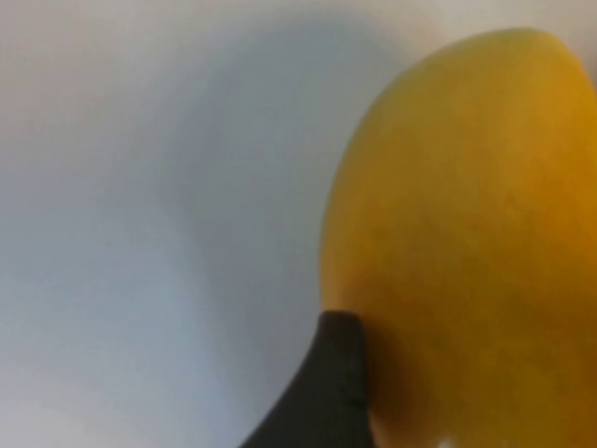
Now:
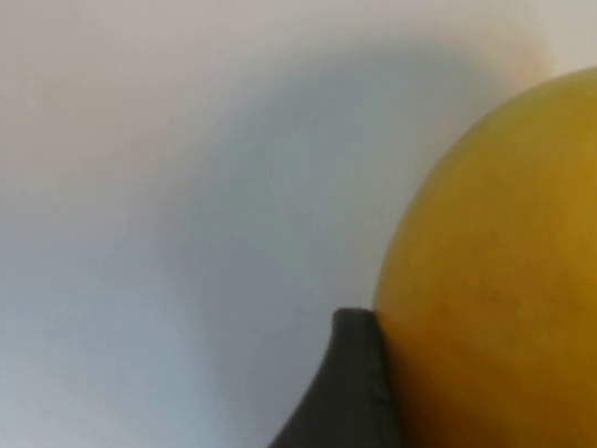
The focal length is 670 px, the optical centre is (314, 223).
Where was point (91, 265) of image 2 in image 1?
[68, 233]
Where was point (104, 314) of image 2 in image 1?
[76, 279]
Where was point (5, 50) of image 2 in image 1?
[3, 35]
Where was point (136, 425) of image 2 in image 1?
[99, 382]
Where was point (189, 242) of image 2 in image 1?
[159, 216]
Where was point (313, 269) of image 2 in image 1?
[268, 245]
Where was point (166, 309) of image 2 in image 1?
[134, 276]
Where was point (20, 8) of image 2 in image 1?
out of view
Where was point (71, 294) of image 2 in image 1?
[48, 259]
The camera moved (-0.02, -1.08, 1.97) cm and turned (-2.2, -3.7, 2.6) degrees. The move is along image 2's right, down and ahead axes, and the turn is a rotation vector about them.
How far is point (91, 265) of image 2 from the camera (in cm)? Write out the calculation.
Same point in image 1: (68, 233)
Lens distortion: small
Without the rotation = (68, 233) rotated by (2.2, 3.7, -2.6) degrees = (116, 217)
Disparity in y = 217 − 265 = -48 px
Pixels from centre = 217 − 223 = -6 px
Depth = (focal length × move down − pixels from centre × move ahead) ÷ disparity = (670 × (-1.08) − (-6) × 1.97) ÷ (-48) = (-723.6 − (-11.82)) ÷ (-48) = -711.78 ÷ (-48) = 14.8 cm
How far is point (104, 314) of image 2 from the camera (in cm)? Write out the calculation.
Same point in image 1: (76, 279)
Lens distortion: small
Without the rotation = (76, 279) rotated by (2.2, 3.7, -2.6) degrees = (126, 262)
Disparity in y = 262 − 314 = -52 px
Pixels from centre = 262 − 223 = 39 px
Depth = (focal length × move down − pixels from centre × move ahead) ÷ disparity = (670 × (-1.08) − 39 × 1.97) ÷ (-52) = (-723.6 − 76.83) ÷ (-52) = -800.43 ÷ (-52) = 15.4 cm
